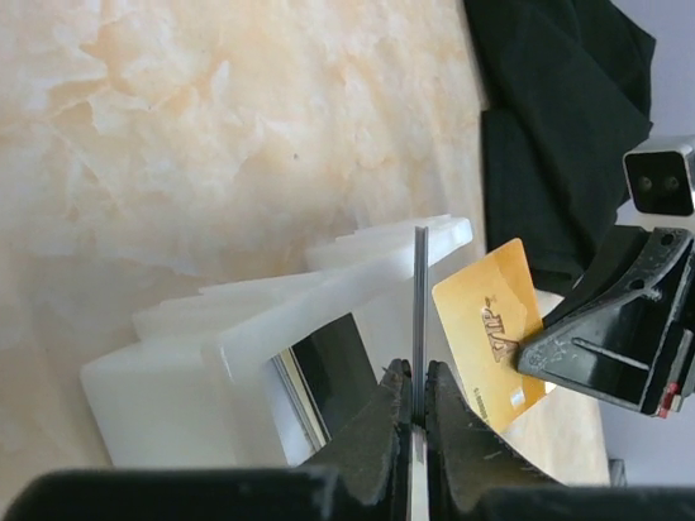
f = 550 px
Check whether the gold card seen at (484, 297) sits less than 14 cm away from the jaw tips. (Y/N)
Y

